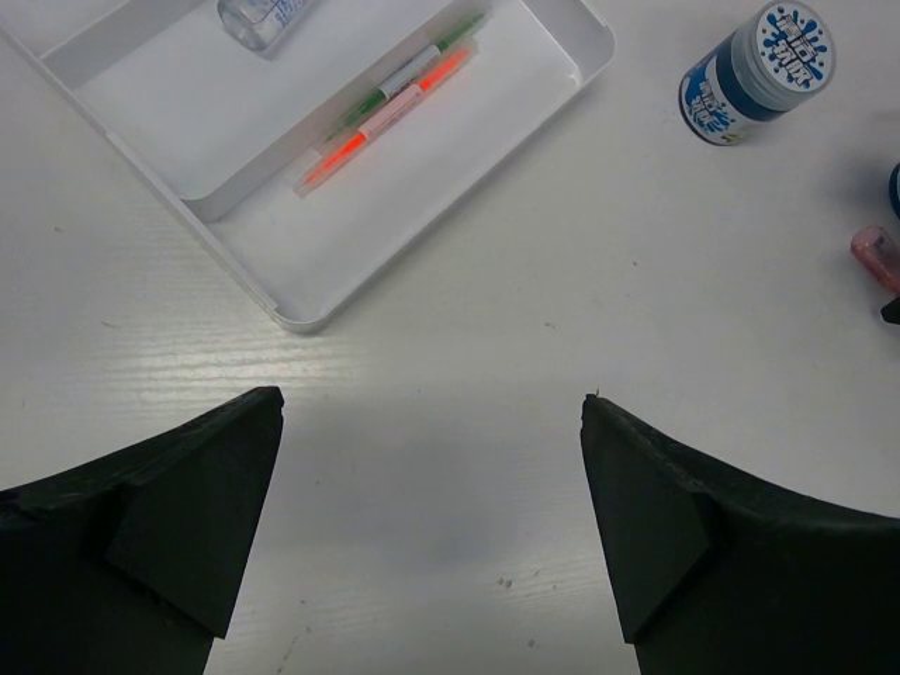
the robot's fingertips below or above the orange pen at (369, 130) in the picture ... Below
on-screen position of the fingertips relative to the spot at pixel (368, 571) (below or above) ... Above
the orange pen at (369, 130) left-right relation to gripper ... Left
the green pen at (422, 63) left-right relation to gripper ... Left
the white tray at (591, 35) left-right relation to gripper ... Right
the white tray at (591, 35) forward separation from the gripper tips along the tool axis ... 29.2 centimetres
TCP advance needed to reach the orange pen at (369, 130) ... 22.5 centimetres
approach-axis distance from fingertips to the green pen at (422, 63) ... 26.7 centimetres
